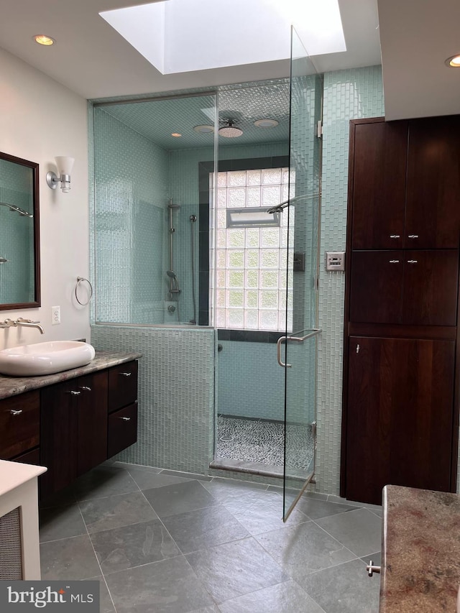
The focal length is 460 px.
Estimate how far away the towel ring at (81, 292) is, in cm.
317.7
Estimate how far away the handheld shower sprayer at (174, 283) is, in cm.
320.1
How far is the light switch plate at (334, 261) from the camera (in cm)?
274.8
